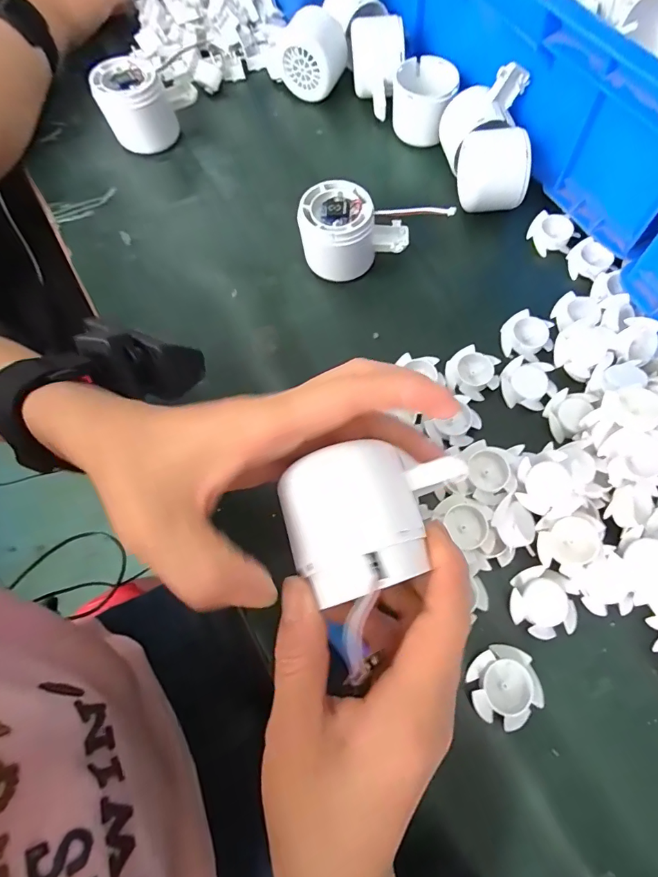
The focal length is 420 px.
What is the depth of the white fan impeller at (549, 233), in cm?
37.5
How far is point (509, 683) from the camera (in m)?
0.24
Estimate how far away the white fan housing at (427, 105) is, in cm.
40.6
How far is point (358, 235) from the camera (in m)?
0.32
